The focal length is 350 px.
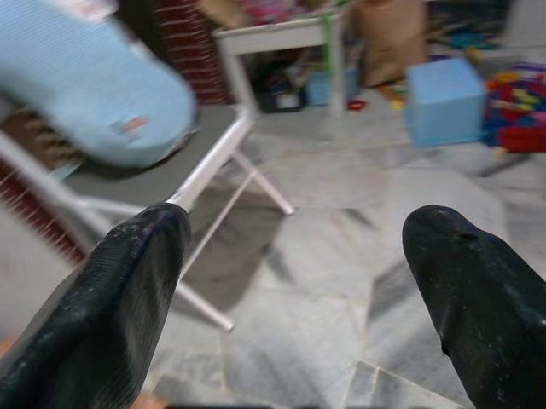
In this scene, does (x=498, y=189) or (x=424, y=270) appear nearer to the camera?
(x=424, y=270)

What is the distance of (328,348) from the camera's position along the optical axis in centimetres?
81.1

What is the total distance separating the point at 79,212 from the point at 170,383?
0.45 m

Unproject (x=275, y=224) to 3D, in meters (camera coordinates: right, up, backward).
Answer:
(0.001, -0.066, -1.116)

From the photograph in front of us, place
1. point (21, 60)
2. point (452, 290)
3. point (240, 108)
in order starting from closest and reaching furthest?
1. point (452, 290)
2. point (21, 60)
3. point (240, 108)

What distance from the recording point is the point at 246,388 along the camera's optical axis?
2.576 ft

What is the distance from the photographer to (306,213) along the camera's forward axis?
1123mm

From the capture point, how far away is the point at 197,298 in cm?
84.2

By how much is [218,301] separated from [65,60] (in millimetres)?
661

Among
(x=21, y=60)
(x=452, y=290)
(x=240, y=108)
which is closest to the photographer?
(x=452, y=290)

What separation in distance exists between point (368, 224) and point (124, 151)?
69.4 centimetres

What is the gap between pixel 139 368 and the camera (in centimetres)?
7.1

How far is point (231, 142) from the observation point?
31.02 inches

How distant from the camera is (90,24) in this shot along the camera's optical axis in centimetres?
72.0

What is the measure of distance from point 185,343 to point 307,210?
53.3cm

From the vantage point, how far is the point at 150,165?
2.455 feet

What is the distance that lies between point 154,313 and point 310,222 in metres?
1.02

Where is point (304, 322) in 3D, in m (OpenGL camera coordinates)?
(0.073, -0.295, -0.865)

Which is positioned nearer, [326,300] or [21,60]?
[21,60]

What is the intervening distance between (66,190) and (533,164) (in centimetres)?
127.5

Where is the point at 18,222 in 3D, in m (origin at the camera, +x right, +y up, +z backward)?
(-0.605, -0.045, -0.819)

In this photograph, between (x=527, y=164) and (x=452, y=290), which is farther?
(x=527, y=164)

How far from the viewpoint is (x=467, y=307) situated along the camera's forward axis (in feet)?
0.23
